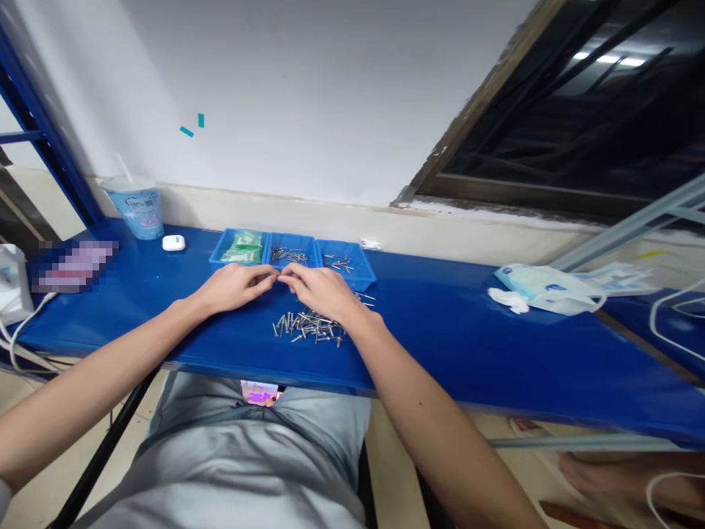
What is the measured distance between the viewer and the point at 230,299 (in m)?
0.281

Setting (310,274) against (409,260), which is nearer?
(310,274)

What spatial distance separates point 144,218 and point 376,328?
1.552ft

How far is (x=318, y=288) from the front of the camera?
1.041 ft

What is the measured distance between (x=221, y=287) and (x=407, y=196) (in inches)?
17.92

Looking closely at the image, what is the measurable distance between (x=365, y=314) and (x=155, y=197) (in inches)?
17.79

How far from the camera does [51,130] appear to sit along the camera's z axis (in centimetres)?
24.9

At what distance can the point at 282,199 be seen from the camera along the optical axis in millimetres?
482

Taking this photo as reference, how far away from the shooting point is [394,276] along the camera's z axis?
0.636 m

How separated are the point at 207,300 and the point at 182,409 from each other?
31.4 centimetres

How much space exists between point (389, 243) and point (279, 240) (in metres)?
0.281

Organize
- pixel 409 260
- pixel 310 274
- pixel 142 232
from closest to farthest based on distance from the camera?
pixel 310 274, pixel 142 232, pixel 409 260

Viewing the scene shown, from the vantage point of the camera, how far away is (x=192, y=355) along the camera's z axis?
25.3 cm

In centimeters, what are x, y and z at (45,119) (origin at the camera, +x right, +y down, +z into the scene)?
(-49.2, -32.6, 23.7)

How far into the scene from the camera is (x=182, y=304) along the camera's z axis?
0.845ft

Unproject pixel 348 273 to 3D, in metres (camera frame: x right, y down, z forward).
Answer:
(-0.010, 0.024, 0.490)

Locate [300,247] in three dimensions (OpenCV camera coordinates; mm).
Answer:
(-113, -49, 510)

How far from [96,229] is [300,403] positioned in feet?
2.279

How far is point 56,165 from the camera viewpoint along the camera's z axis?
0.918 ft

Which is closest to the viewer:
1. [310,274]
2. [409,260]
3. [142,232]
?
[310,274]

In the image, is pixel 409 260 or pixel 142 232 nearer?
pixel 142 232

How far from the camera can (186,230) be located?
485 mm
